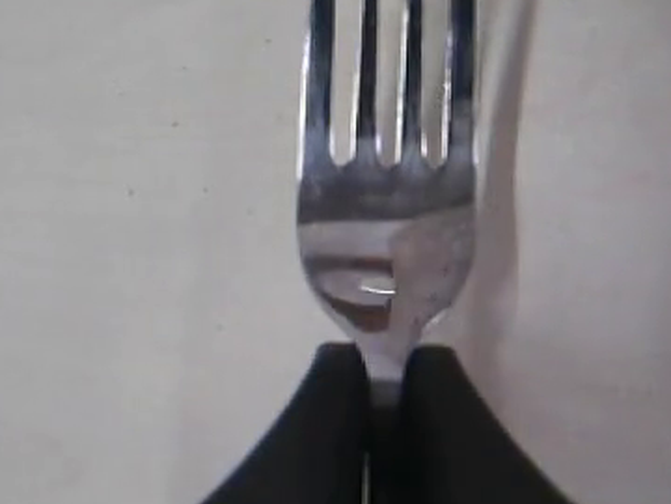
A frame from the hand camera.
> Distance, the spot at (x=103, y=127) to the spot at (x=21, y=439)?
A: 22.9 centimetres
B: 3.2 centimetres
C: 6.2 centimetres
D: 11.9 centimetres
C: 6.2 centimetres
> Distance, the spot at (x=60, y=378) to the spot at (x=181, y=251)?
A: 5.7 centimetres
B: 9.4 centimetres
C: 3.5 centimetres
C: 3.5 centimetres
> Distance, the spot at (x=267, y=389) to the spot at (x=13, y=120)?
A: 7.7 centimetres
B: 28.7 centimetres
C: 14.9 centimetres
A: 7.7 centimetres
